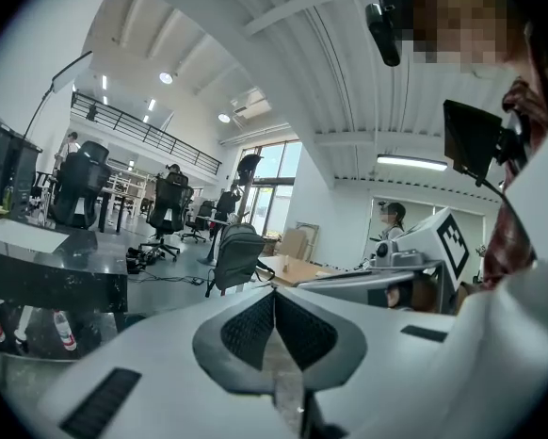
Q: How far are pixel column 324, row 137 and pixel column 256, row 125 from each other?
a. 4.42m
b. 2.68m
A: a
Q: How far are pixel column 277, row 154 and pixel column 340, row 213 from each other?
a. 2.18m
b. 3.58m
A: b
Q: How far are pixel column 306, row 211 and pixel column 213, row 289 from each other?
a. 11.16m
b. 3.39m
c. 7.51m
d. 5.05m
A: b
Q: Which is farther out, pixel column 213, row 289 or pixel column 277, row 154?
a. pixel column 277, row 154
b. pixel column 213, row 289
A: a
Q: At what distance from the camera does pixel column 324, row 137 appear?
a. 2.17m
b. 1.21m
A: a
